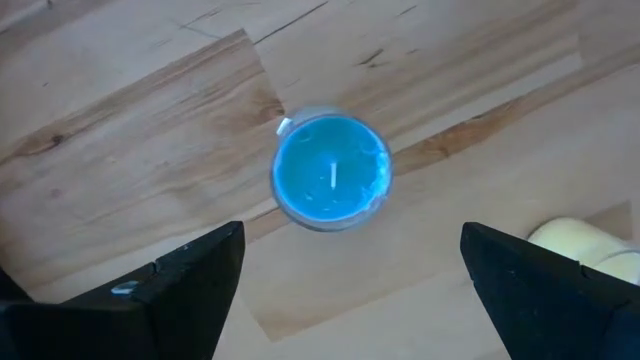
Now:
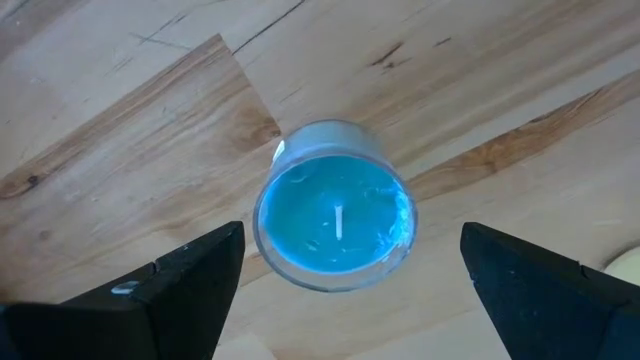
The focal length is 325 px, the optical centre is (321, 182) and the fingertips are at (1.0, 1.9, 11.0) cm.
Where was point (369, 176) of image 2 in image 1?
[359, 139]
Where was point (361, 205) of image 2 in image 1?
[351, 163]
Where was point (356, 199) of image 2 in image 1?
[347, 157]
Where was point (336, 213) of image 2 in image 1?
[331, 169]
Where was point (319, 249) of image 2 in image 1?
[315, 199]
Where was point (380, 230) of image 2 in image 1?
[363, 185]
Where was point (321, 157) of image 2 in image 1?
[326, 118]
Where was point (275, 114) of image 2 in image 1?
[281, 96]
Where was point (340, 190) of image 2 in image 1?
[336, 149]
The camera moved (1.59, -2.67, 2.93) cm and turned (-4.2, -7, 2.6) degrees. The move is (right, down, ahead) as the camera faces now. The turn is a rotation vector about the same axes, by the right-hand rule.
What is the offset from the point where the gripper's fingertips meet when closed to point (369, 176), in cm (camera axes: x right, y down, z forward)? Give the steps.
Match in image 1: (359, 139)
Lens distortion: small
Corrected for the turn = (359, 139) rotated by (4.2, 7, -2.6) degrees = (398, 111)
Parallax in y = 111 − 176 = -65 px
Pixels from centre = 111 − 182 = -71 px
Depth = (focal length × move down − pixels from centre × move ahead) / parallax = (325 × (-2.67) − (-71) × 2.93) / (-65) = (-867.75 − (-208.03)) / (-65) = -659.72 / (-65) = 10.1 cm
Right of the camera = (x − centre x) × depth / focal length = (369 − 321) × 10.1 / 325 = 1.5 cm
Down from the camera = (y − centre y) × depth / focal length = (176 − 182) × 10.1 / 325 = -0.2 cm
Offset = (right, down, depth) − fingertips = (1.5, -0.2, 10.1) − (1.0, 1.9, 11.0) = (0.5, -2.1, -0.9) cm
Between the fingers? no
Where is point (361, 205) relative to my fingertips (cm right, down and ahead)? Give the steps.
Match in image 1: (351, 163)
Lens distortion: small
Corrected for the turn = (351, 163) rotated by (4.2, 7, -2.6) degrees = (391, 136)
Parallax in y = 136 − 205 = -69 px
Pixels from centre = 136 − 182 = -46 px
Depth = (focal length × move down − pixels from centre × move ahead) / parallax = (325 × (-2.67) − (-46) × 2.93) / (-69) = (-867.75 − (-134.78)) / (-69) = -732.97 / (-69) = 10.6 cm
Right of the camera = (x − centre x) × depth / focal length = (361 − 321) × 10.6 / 325 = 1.3 cm
Down from the camera = (y − centre y) × depth / focal length = (205 − 182) × 10.6 / 325 = 0.8 cm
Offset = (right, down, depth) − fingertips = (1.3, 0.8, 10.6) − (1.0, 1.9, 11.0) = (0.3, -1.1, -0.4) cm
Between the fingers? maybe
